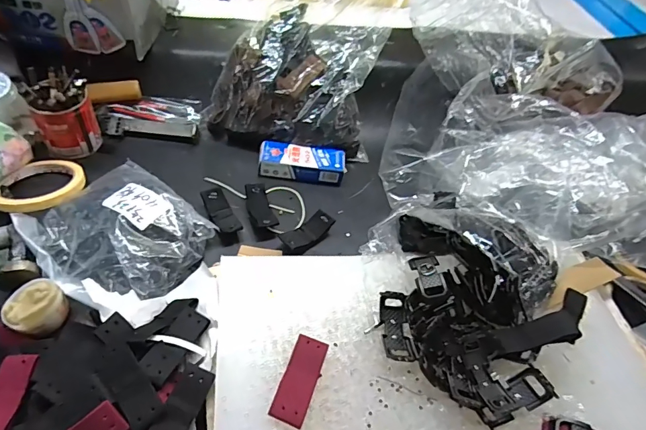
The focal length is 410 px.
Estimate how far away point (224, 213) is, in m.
0.449
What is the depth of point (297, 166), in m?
0.507
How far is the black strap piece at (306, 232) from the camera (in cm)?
45.1
